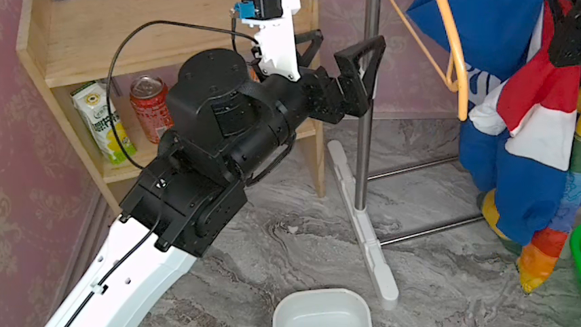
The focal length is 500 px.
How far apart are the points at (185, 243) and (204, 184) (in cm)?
5.2
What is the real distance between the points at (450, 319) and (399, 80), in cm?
54.8
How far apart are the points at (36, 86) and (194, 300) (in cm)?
46.2
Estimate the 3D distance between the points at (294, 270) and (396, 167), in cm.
30.6
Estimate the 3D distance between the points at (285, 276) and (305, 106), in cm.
54.4
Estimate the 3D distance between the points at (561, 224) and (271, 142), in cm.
49.1
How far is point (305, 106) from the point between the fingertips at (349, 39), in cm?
11.2
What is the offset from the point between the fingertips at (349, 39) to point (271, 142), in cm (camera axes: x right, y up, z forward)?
-7.6, -11.9, -8.5
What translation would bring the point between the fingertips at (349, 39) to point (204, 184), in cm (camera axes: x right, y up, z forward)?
-12.8, -15.8, -12.7
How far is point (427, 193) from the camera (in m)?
1.09
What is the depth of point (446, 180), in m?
1.10
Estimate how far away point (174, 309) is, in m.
0.92
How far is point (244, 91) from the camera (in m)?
0.40
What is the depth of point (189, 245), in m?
0.43
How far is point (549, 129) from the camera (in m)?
0.62
